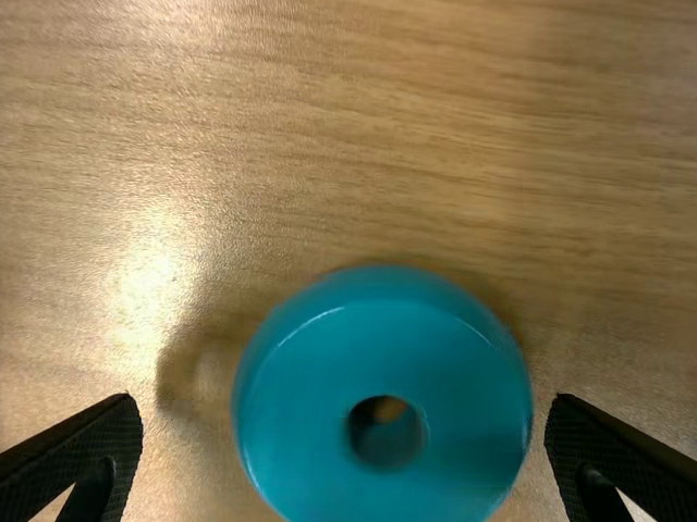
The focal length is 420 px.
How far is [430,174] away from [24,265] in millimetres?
95

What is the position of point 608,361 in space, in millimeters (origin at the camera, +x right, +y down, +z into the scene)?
(63, 23, 98)

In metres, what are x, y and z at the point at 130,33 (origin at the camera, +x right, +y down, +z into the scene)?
(-0.044, -0.048, 0.086)

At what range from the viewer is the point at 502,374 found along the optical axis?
80 mm

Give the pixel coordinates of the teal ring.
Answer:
(381, 338)

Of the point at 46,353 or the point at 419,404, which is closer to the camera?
the point at 419,404

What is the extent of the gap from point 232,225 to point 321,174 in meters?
0.02

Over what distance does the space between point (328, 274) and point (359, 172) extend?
0.02 meters

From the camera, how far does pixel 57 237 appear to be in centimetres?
9.5

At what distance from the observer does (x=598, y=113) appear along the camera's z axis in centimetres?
8.7

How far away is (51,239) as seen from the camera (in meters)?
0.10

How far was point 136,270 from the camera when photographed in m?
0.10

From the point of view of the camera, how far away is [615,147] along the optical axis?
0.09 m

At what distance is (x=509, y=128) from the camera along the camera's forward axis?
0.09m

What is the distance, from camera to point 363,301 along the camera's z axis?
7.8 centimetres

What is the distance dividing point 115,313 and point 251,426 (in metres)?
0.04
